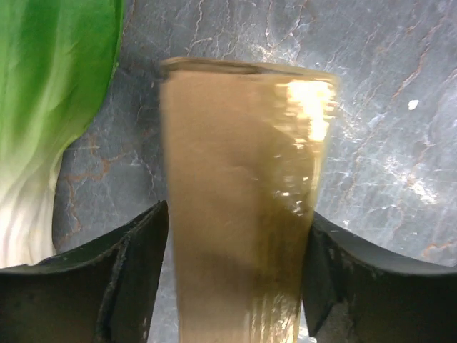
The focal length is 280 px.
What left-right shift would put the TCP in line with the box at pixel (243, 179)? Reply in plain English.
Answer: Taken left-right from the claw, the box at pixel (243, 179) is located 0.6cm to the right.
